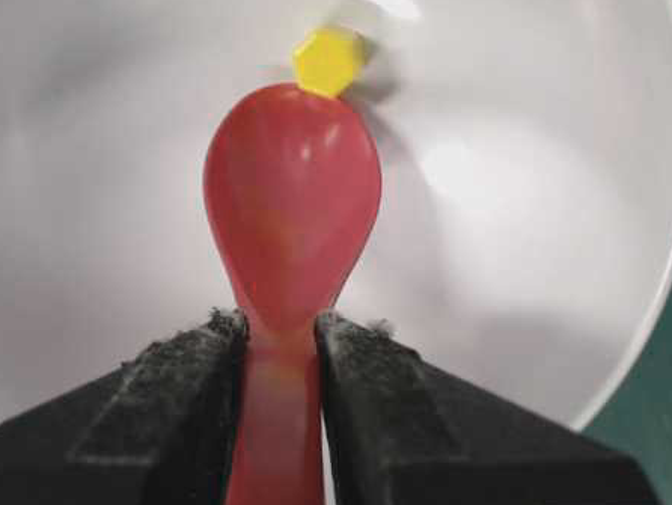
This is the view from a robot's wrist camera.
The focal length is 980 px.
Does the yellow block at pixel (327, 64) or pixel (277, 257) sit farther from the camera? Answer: The yellow block at pixel (327, 64).
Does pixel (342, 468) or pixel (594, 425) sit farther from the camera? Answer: Pixel (594, 425).
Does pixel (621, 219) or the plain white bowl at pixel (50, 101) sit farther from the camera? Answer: The plain white bowl at pixel (50, 101).
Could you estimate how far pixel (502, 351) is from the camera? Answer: Around 20.4 centimetres.
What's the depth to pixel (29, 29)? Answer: Around 20.8 centimetres.
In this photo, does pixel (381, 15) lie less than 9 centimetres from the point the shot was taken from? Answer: Nope.
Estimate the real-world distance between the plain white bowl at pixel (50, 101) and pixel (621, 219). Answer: Around 12.5 centimetres.
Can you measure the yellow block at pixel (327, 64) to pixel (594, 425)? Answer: Around 11.2 centimetres.
